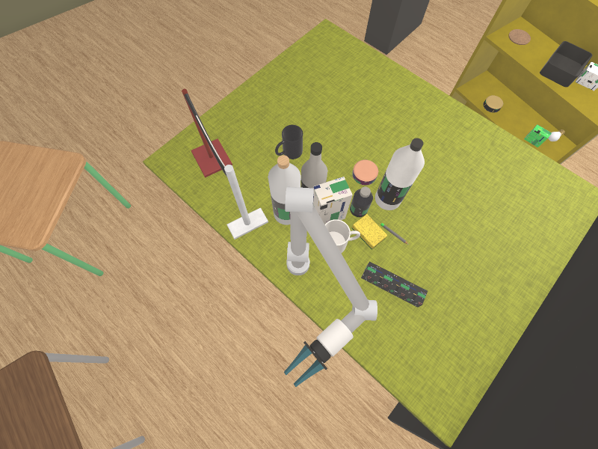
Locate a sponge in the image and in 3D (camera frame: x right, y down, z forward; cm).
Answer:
[369,231], at (22.3, 2.2, 108.9)

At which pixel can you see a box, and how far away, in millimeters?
(332,199), 974 millimeters

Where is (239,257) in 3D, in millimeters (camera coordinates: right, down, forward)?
(-304, 166, 1767)

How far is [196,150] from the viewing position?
4.006ft

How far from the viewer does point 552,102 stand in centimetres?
164.5

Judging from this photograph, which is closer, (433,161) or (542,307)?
(542,307)

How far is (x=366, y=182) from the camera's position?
1.16 meters

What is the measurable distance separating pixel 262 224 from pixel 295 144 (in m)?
0.29

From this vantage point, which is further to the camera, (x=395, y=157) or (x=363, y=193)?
(x=363, y=193)

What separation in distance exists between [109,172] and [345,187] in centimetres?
155.8

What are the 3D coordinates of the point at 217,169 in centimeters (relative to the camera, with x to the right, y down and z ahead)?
(-28.0, -19.0, 119.2)

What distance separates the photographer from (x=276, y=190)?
92.0cm

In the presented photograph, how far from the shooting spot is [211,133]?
126.7cm

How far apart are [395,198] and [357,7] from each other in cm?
206.0

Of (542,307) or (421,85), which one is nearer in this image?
(542,307)

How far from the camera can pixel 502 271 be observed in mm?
1071

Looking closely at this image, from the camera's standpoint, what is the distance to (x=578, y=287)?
0.92m

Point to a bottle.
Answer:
(279, 184)

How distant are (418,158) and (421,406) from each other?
662 millimetres

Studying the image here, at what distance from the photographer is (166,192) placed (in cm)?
190.8
